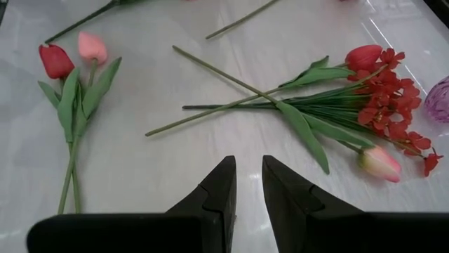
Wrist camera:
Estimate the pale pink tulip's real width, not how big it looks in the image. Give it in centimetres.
2.8 centimetres
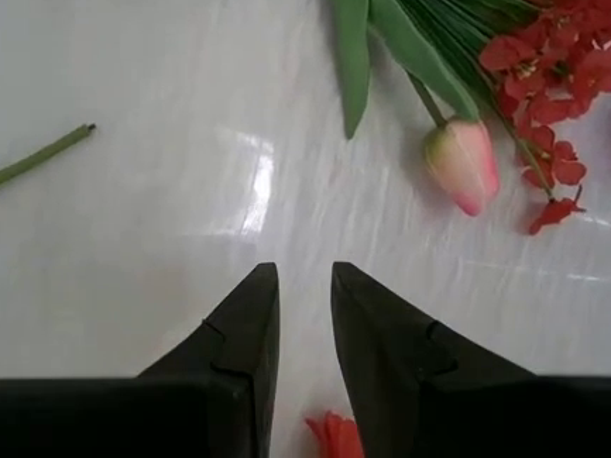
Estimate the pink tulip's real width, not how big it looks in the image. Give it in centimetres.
2.9 centimetres
